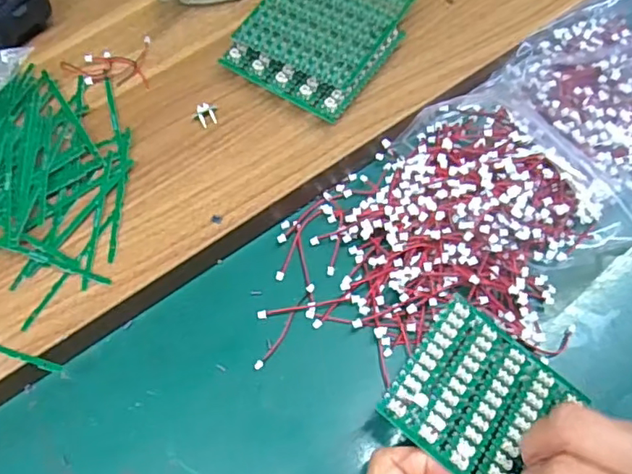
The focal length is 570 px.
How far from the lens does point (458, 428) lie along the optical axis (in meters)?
0.260

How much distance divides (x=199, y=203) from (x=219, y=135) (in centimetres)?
4.8

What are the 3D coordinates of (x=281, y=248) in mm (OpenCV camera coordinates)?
(-21, 7, 339)

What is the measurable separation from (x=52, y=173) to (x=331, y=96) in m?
0.170

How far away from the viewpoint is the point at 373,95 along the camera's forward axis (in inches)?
14.02

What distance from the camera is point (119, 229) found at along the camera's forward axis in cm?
32.1

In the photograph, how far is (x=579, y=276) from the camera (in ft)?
1.063

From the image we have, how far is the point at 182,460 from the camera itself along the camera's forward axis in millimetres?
289

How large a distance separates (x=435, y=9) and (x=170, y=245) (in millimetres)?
233

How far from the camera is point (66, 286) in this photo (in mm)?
307

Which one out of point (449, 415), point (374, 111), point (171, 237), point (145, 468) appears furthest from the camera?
point (374, 111)

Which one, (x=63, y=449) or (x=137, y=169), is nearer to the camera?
(x=63, y=449)

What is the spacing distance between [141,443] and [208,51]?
9.74 inches

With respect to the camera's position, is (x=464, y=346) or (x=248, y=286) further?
(x=248, y=286)

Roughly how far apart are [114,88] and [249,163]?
0.108 meters

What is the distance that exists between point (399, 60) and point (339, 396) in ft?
0.698

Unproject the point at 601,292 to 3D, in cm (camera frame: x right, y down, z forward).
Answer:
(16.0, 3.2, 32.0)

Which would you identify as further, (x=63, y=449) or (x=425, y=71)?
(x=425, y=71)

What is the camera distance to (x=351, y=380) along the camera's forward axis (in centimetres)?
30.3

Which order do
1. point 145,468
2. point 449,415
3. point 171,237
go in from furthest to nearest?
point 171,237 → point 145,468 → point 449,415

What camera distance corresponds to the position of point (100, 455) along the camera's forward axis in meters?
0.293

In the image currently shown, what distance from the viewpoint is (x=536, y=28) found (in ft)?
1.228

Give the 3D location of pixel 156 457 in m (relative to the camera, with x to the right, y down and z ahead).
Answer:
(-0.084, 0.117, 0.290)
